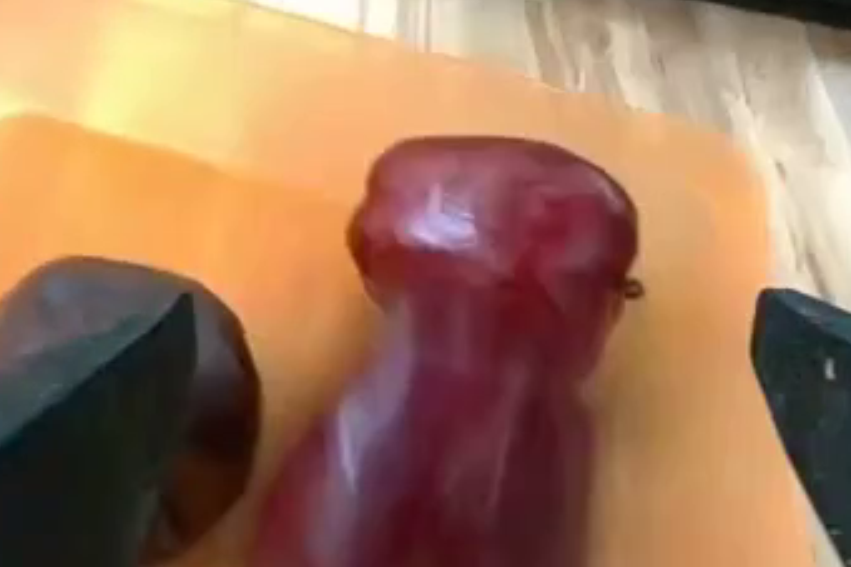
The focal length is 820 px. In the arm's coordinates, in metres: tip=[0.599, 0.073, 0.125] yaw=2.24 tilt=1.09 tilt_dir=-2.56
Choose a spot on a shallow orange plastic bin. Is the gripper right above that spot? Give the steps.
Shallow orange plastic bin: at (79, 58)
Going straight down, the gripper lands at: (407, 507)
Gap right in the image ≈ -0.114 m
Gap up in the image ≈ 0.174 m
Image right, in the arm's axes = (cos(yaw), sin(yaw)) = (cos(2.24), sin(2.24)) = (-0.620, 0.784)
Image up, in the arm's axes = (-sin(yaw), cos(yaw)) = (-0.784, -0.620)
Move = gap right · image right + gap up · image up = -0.114 · (-0.620, 0.784) + 0.174 · (-0.784, -0.620) = (-0.066, -0.197) m
Target = tip + move = (0.599, 0.073) + (-0.066, -0.197) = (0.533, -0.124) m
Distance to move = √((-0.066)² + (-0.197)²) = 0.208 m
Lined up (within 0.02 m)? 0.208 ≥ 0.02, so no
